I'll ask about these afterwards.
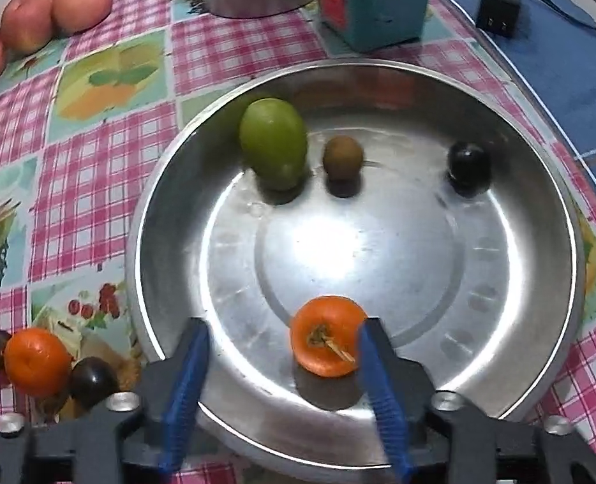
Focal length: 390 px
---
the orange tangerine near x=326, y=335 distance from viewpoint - 160 mm.
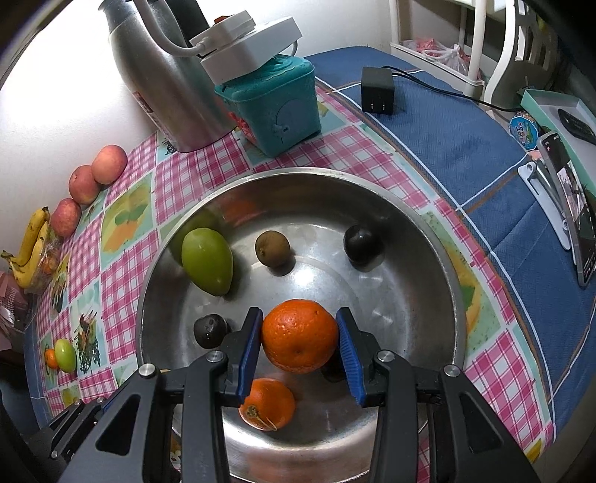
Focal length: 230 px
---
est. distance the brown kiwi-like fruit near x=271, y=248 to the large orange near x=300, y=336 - 74 mm.
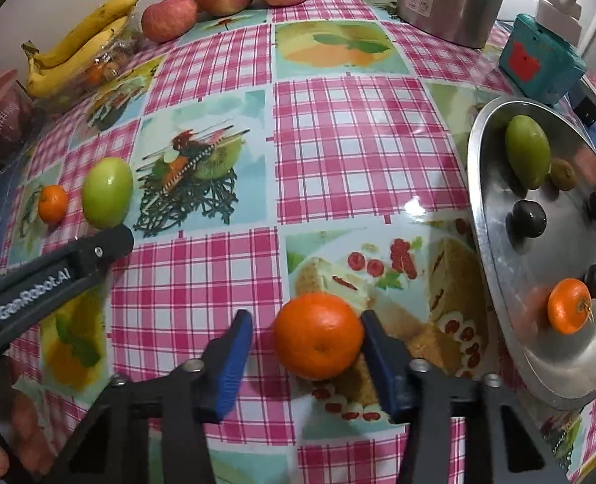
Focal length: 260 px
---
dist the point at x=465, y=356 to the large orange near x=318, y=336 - 92 mm.
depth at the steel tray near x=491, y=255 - 96 mm.
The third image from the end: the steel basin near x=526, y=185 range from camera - 195 mm.
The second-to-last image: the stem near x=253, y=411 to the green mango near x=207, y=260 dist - 105 mm.
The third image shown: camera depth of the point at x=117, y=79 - 225 mm.
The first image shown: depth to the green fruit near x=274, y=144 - 208 mm.
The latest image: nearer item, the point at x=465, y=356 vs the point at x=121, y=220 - The point at x=465, y=356.
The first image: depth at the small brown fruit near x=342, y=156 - 214 mm.
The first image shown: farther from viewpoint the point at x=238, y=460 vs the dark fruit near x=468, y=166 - The dark fruit near x=468, y=166.
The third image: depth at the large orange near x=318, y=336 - 95 mm.
